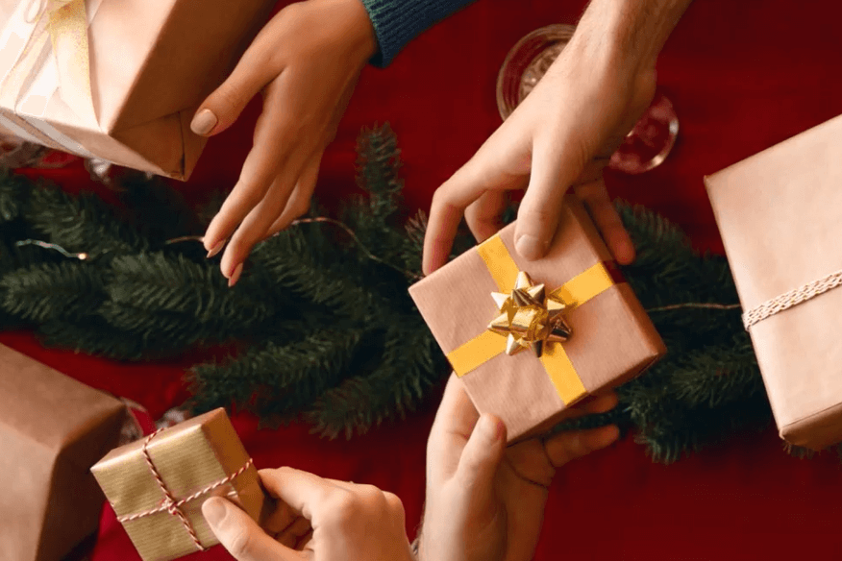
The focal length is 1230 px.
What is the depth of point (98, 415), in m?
0.864
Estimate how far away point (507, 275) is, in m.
0.791
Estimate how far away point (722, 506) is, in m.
1.030
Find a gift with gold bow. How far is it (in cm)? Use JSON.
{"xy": [536, 322], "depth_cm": 77.2}
